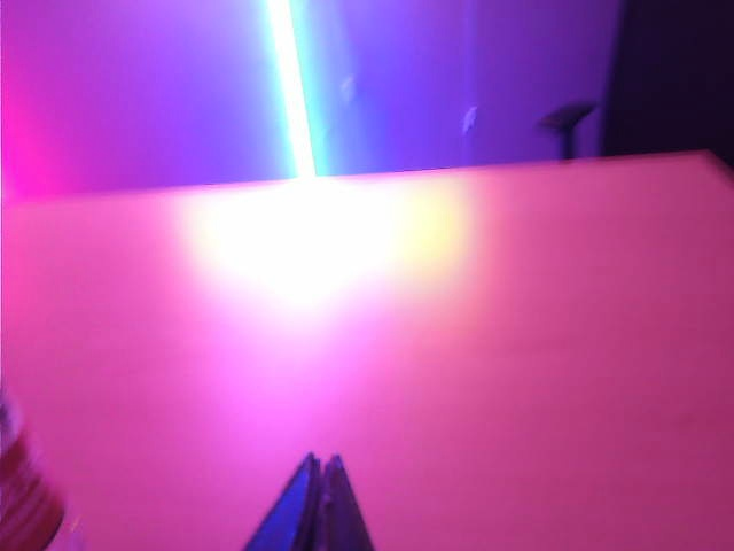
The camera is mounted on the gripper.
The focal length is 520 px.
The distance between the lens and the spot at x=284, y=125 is 1897 mm.
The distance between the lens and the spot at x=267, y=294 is 477 mm.
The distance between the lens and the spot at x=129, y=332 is 449 mm.
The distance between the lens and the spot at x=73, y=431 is 347 mm.
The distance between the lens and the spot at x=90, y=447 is 332 mm.
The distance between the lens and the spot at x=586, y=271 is 442 mm.
